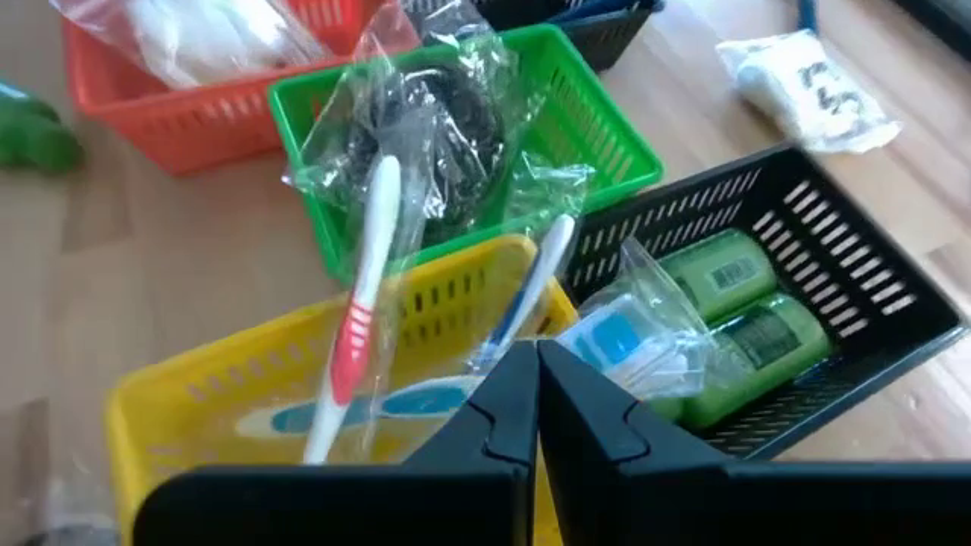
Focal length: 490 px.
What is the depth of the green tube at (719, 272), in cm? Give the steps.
Actual size ≈ 3.8 cm
Endpoints: (703, 240), (739, 309)
Size in pixels = sqrt((739 - 703)^2 + (309 - 240)^2) = 78 px
Distance from the camera = focal length * actual size / size in pixels = 490 * 3.8 / 78 = 23.9 cm
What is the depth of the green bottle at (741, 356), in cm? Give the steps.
Actual size ≈ 3.4 cm
Endpoints: (722, 324), (764, 393)
Size in pixels = sqrt((764 - 722)^2 + (393 - 324)^2) = 81 px
Distance from the camera = focal length * actual size / size in pixels = 490 * 3.4 / 81 = 20.6 cm
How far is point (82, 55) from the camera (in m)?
0.216
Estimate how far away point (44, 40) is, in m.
0.298
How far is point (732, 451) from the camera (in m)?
0.181
